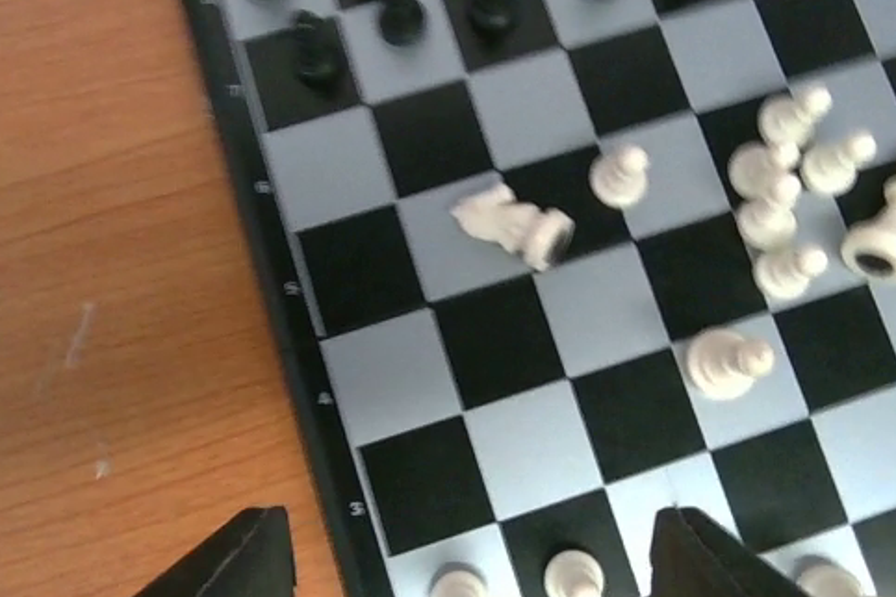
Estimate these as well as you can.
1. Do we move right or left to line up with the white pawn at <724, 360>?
Right
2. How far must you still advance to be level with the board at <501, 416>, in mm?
Roughly 100 mm
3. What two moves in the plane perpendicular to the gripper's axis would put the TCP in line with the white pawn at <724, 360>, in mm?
Right by 66 mm and down by 26 mm
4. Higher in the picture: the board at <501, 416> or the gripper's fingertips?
The board at <501, 416>
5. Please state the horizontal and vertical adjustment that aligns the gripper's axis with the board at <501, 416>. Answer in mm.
Right by 8 mm and down by 47 mm
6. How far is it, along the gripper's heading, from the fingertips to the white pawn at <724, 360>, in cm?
Roughly 9.4 cm
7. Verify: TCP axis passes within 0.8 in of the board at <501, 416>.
No
